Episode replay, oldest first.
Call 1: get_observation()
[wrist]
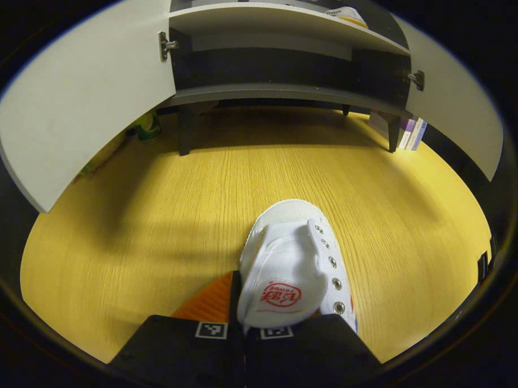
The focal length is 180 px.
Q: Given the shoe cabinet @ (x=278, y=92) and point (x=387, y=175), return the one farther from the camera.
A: point (x=387, y=175)
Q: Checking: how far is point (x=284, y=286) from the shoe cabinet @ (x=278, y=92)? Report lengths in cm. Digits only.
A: 26
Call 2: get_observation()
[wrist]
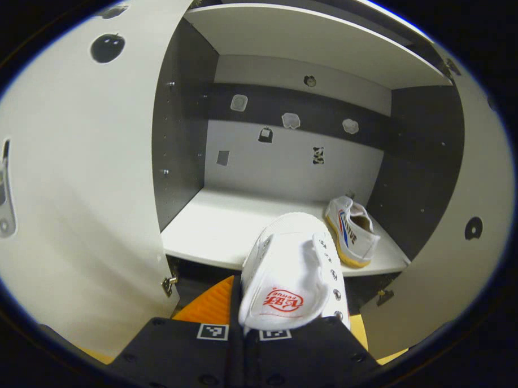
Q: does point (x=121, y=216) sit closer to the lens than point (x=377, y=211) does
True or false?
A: true
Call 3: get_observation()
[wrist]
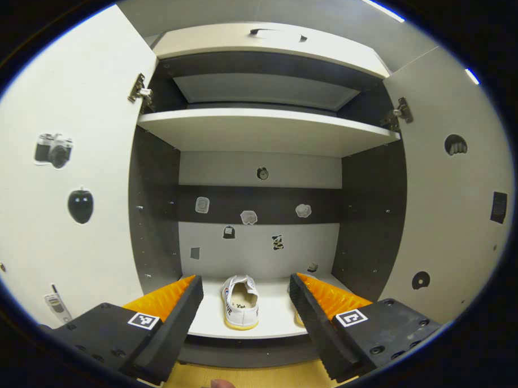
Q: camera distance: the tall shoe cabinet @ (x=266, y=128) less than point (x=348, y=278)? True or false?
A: true
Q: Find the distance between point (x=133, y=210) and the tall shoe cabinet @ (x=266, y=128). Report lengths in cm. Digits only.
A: 29
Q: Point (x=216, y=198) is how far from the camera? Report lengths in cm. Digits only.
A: 50
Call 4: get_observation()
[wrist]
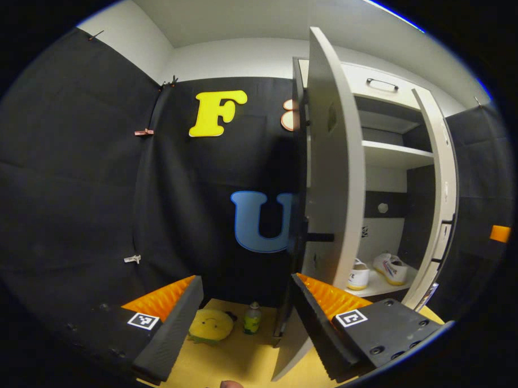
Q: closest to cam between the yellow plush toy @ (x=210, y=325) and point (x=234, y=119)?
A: yellow plush toy @ (x=210, y=325)
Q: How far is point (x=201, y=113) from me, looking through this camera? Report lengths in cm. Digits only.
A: 83
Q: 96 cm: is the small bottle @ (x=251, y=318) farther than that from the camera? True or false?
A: false
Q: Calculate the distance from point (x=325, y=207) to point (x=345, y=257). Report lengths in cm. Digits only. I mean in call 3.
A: 19
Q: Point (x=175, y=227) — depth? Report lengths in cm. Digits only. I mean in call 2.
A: 30
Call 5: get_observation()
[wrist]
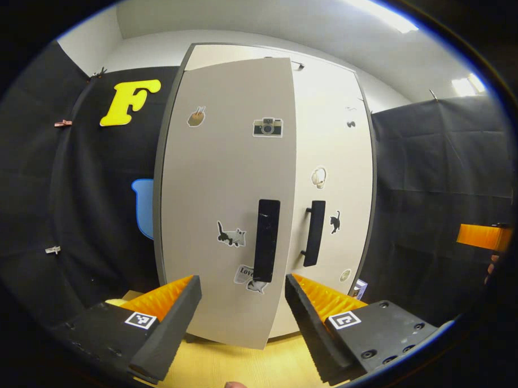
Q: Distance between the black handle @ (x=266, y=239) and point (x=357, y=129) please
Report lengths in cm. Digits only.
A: 36
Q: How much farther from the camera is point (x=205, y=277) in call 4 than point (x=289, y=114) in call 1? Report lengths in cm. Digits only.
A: 34
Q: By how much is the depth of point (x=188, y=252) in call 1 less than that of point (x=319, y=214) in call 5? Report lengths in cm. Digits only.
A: 11
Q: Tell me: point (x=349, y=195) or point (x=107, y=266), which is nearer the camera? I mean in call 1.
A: point (x=107, y=266)
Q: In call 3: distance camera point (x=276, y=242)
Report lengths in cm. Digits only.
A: 52
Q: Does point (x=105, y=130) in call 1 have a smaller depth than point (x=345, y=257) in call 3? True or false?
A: true
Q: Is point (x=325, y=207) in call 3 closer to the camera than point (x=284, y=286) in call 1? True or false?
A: false
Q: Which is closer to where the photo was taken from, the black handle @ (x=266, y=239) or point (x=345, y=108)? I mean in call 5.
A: black handle @ (x=266, y=239)
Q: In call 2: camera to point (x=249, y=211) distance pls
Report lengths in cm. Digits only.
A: 40
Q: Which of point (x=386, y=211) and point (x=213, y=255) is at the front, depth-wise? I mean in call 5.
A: point (x=213, y=255)
